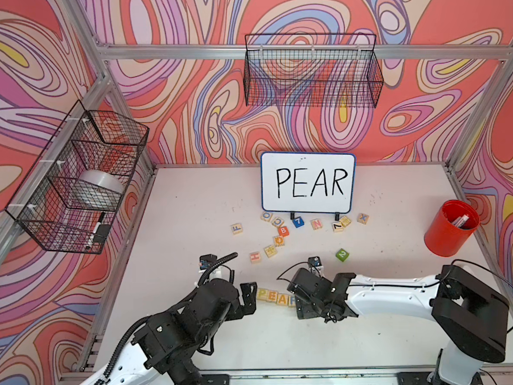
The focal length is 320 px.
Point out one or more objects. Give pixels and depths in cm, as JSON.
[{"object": "whiteboard with PEAR text", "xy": [292, 182], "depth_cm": 102.4}]
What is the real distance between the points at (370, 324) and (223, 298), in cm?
48.2
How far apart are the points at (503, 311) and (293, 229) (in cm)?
64.2
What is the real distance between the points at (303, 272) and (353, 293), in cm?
13.3
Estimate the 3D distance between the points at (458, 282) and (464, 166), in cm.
87.2
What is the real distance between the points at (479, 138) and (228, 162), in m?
0.923
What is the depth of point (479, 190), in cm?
110.3
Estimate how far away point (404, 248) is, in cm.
100.1
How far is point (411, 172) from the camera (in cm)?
125.2
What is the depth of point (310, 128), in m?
1.148
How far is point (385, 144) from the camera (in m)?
1.200
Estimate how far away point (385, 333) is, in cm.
83.9
